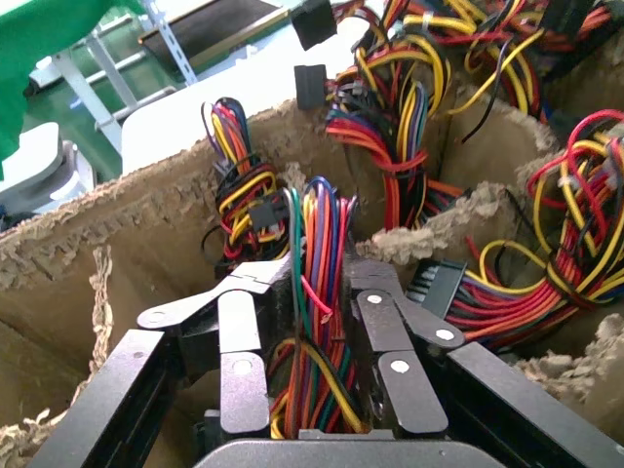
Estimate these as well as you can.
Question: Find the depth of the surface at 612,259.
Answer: 15.8 centimeters

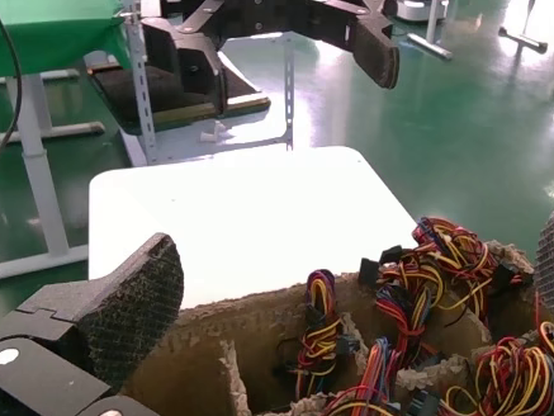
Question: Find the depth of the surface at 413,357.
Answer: 48.5 centimeters

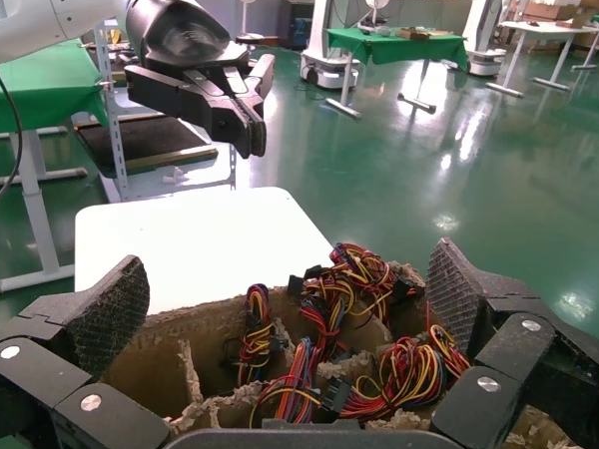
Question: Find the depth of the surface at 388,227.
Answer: 229.7 centimeters

